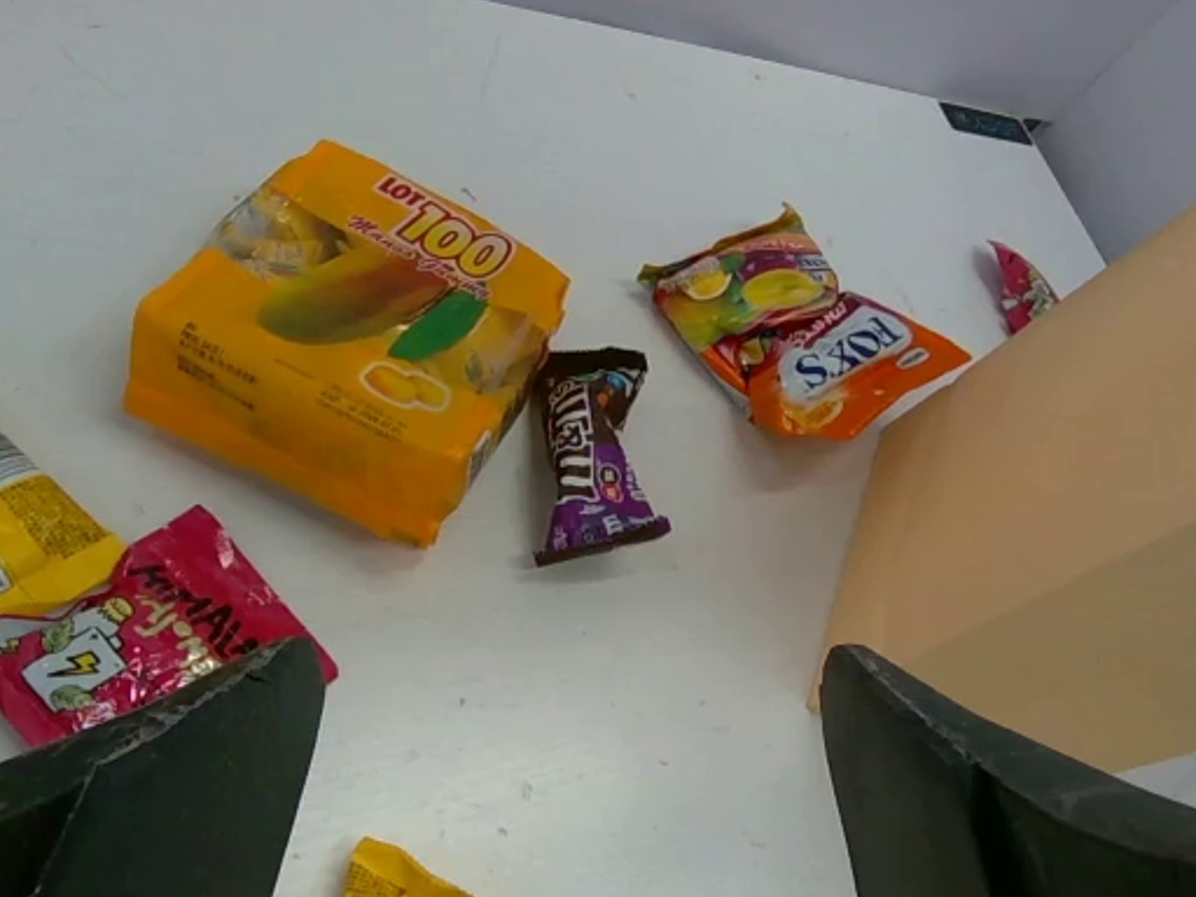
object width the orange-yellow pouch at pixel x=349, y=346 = 138 mm
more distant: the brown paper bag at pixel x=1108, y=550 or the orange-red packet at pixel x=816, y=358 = the orange-red packet
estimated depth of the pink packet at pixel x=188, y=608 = 345 mm
